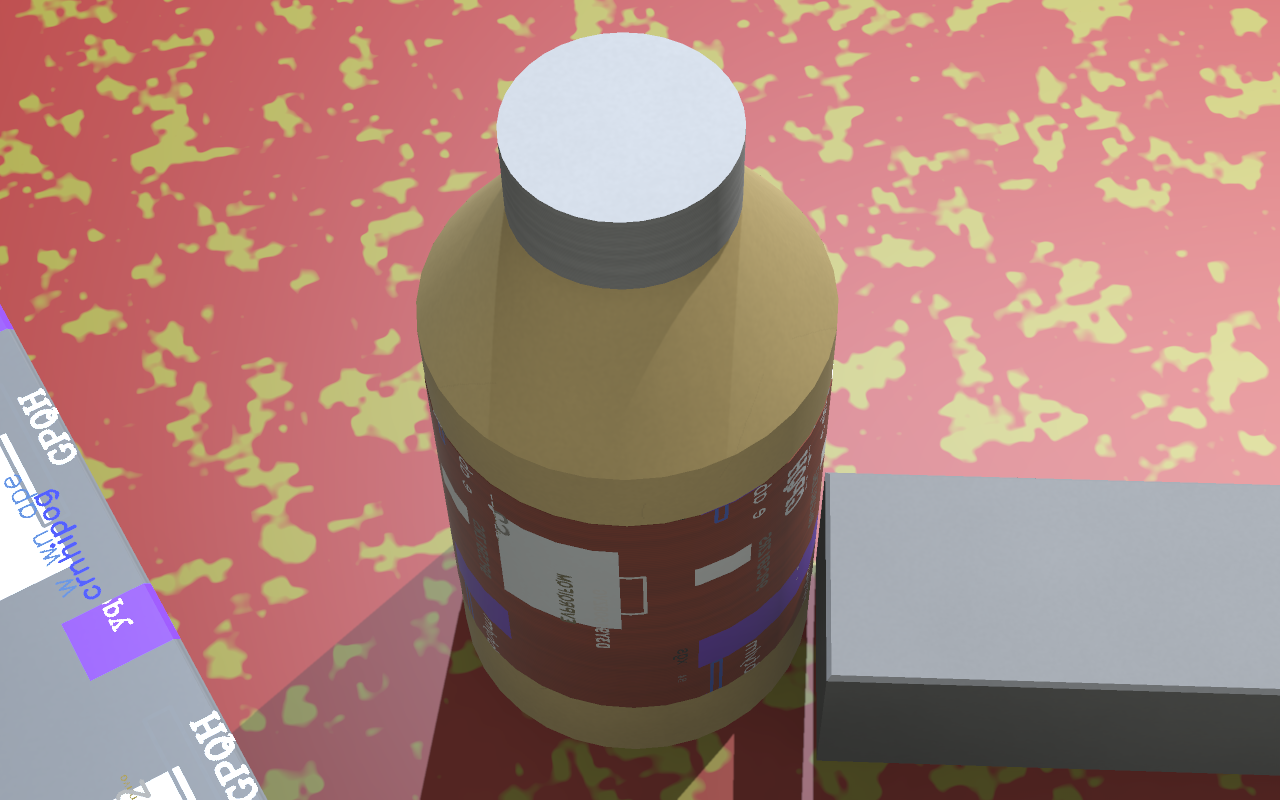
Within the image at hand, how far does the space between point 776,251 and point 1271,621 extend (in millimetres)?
101

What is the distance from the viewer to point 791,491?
298mm

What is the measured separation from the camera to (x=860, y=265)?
394mm

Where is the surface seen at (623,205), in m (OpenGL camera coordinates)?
(-0.002, 0.023, -0.254)

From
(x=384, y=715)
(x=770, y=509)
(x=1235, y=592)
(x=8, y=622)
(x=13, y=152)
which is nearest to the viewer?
(x=8, y=622)

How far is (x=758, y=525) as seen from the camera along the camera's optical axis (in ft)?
0.972

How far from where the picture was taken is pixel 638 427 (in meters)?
0.272

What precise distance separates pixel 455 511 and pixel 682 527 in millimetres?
41

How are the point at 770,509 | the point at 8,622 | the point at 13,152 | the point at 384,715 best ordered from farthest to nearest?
the point at 13,152, the point at 384,715, the point at 770,509, the point at 8,622

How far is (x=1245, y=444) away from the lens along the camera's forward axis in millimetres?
372

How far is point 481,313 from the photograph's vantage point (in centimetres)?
27.6

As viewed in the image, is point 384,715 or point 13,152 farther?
point 13,152

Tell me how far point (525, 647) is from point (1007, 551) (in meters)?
0.074

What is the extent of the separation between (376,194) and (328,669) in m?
0.098

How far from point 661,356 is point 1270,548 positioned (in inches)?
4.43

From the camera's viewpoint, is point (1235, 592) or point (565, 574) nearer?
point (565, 574)

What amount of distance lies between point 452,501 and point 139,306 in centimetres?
10.7

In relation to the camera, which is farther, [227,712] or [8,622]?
[227,712]

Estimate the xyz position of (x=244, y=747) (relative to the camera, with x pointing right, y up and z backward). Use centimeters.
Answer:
(-6.2, -5.5, -34.3)

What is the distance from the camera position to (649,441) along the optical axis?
0.896 ft

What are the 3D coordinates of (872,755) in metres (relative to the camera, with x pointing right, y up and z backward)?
(0.036, -0.055, -0.337)

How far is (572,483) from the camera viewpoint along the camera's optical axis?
0.277 meters

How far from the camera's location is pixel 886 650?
31.8 centimetres
